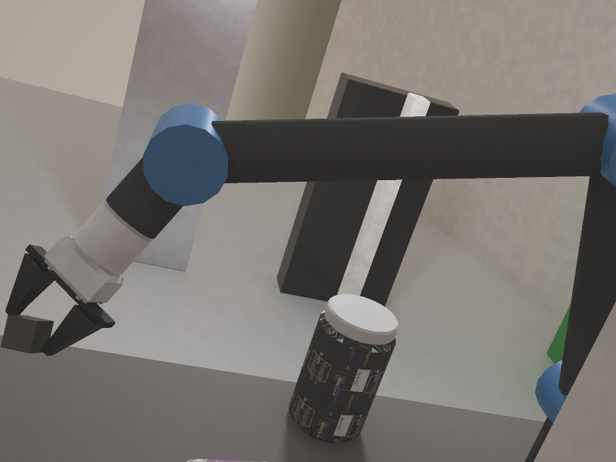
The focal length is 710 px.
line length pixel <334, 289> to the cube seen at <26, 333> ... 245 cm
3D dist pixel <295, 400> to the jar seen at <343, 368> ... 8 cm
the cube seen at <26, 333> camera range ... 55 cm
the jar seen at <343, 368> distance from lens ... 69 cm
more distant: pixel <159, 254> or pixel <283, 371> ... Pixel <159, 254>
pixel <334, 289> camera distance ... 298 cm
